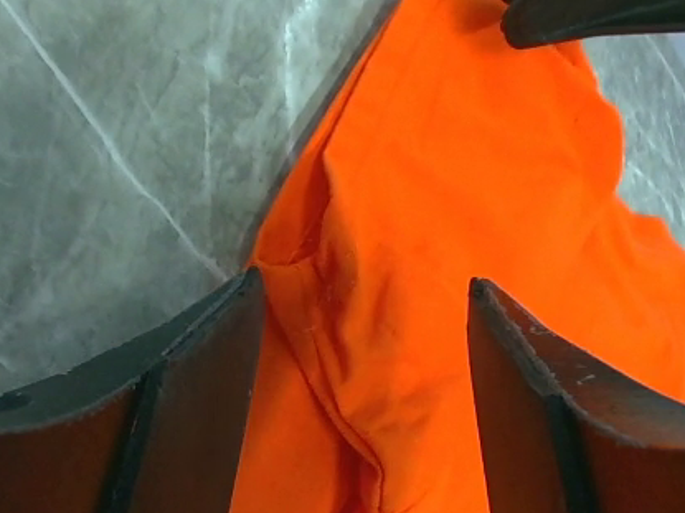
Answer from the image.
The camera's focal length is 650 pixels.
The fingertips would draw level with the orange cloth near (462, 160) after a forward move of 3 in.
